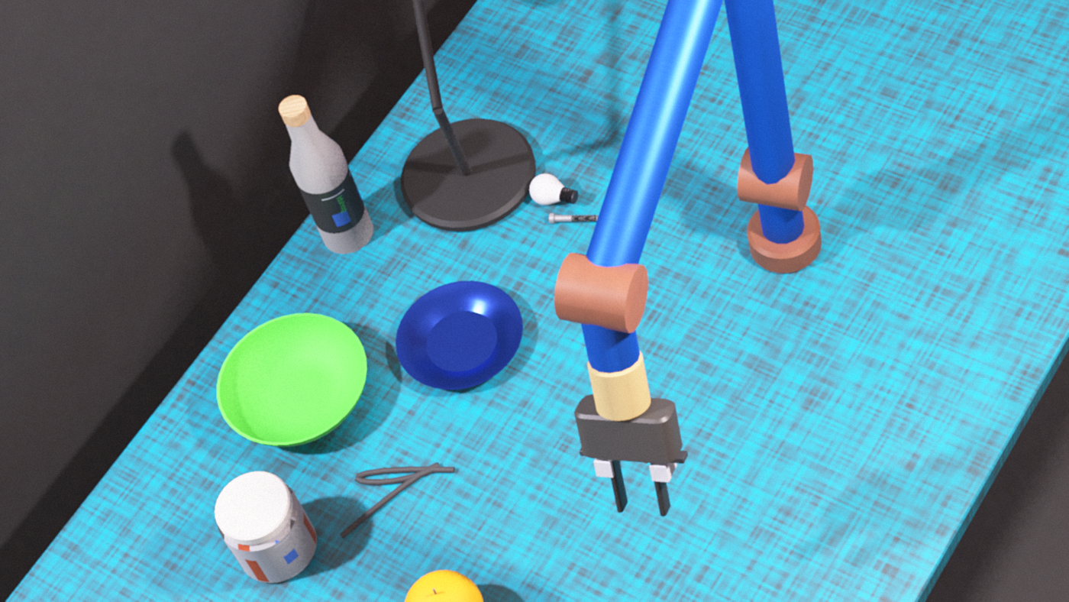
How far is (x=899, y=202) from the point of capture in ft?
7.556

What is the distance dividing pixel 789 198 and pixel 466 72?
1.730 ft

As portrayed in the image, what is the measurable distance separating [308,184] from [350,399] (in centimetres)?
24.2

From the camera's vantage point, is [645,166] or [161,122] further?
[161,122]

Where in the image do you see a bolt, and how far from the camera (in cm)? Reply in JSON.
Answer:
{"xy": [571, 218], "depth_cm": 236.4}

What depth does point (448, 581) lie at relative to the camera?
206.0 centimetres

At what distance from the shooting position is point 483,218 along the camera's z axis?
2.378 m

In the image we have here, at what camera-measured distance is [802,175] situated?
7.112ft

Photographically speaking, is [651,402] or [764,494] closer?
[651,402]

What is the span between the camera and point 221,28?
241.7 cm

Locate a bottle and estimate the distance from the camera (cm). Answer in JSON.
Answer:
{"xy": [325, 181], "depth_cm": 230.0}

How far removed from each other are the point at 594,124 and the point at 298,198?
0.445 m

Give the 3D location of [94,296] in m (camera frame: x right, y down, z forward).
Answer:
(-0.505, -0.006, 2.398)

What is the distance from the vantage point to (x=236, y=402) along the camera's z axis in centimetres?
229.3

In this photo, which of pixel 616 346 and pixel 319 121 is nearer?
pixel 616 346

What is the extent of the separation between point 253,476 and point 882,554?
640 mm

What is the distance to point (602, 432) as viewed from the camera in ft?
6.211

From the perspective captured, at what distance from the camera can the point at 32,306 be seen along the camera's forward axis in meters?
2.312

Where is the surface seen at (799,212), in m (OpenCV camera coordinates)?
(0.282, -0.094, 2.229)
